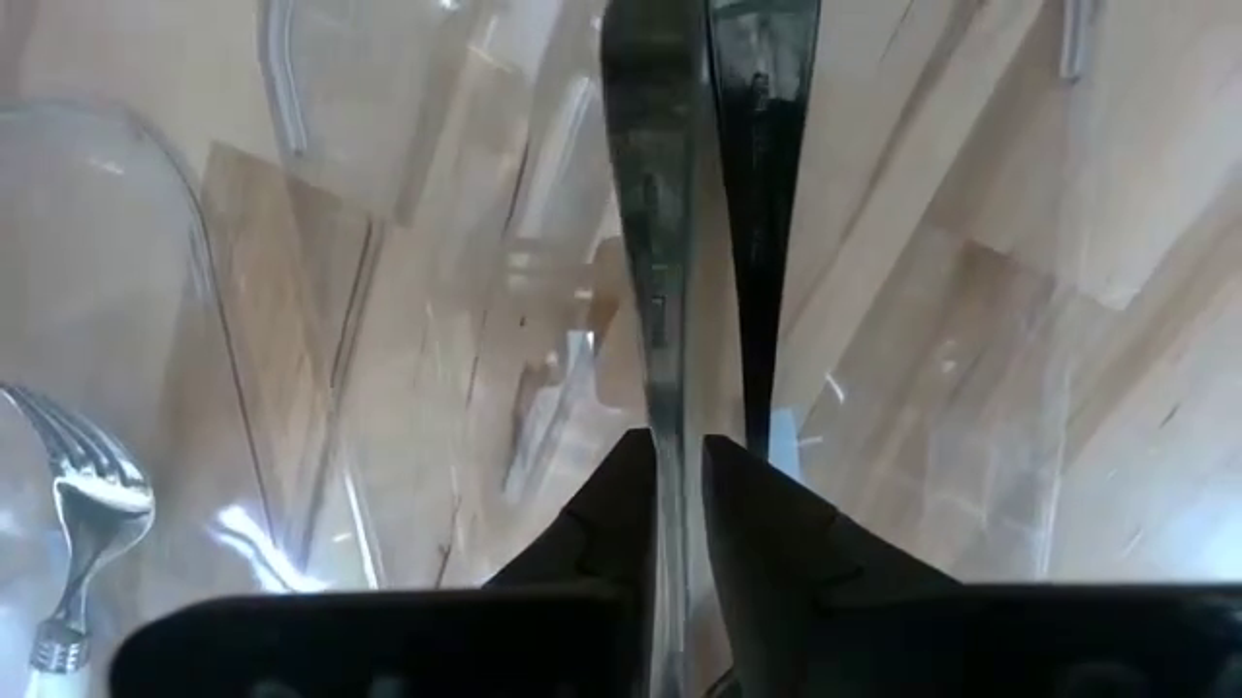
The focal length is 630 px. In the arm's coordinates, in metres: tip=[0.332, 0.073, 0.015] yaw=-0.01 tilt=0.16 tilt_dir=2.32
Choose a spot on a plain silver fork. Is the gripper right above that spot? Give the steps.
Plain silver fork: at (101, 487)
Spot straight below the gripper: (695, 415)
Offset right in the picture ~ -0.141 m
Offset up in the picture ~ -0.024 m
Picture right, in the arm's axes = (cos(yaw), sin(yaw)) = (cos(-0.01), sin(-0.01)) = (1.000, -0.010)
Picture up, in the arm's axes = (-sin(yaw), cos(yaw)) = (0.010, 1.000)
Move = offset right * picture right + offset up * picture up = -0.141 * (1.000, -0.010) + (-0.024) * (0.010, 1.000) = (-0.141, -0.023) m
Target = tip + move = (0.332, 0.073) + (-0.141, -0.023) = (0.191, 0.050) m
Distance to move = sqrt((-0.141)**2 + (-0.023)**2) = 0.143 m
Lined up (within 0.02 m)? 0.143 >= 0.02, so no
